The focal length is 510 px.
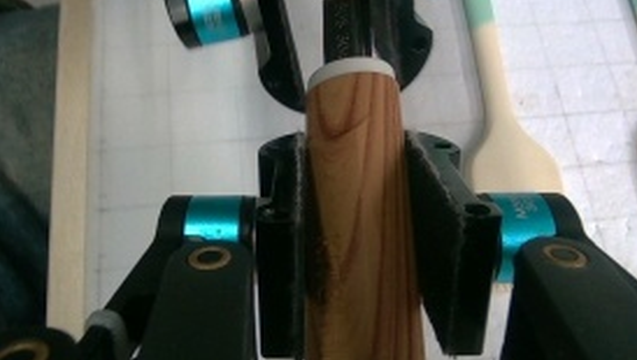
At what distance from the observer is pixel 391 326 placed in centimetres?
7.4

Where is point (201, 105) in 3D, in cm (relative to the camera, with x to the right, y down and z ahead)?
(-4.2, -2.6, 17.7)

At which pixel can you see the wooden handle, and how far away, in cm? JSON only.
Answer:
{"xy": [356, 263], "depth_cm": 7.6}

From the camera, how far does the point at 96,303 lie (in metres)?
0.155

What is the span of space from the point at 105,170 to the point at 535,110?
0.507ft

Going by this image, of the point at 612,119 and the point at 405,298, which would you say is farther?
the point at 612,119

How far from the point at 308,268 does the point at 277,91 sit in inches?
1.90

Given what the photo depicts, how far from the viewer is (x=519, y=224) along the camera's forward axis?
7.2 centimetres

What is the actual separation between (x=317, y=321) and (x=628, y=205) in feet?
0.494

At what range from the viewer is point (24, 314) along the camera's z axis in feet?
0.790

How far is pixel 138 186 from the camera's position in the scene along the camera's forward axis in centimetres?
16.6

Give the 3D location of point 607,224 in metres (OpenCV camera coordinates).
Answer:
(0.099, 0.015, 0.177)

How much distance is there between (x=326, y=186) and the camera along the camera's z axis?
0.267ft

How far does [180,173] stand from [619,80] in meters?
0.168

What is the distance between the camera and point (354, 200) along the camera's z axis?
0.260ft

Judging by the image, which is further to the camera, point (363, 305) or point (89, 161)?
point (89, 161)

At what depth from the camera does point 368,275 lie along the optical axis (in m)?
0.075

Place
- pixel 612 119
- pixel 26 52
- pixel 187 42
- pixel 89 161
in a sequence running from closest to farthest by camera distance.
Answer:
pixel 187 42, pixel 89 161, pixel 612 119, pixel 26 52
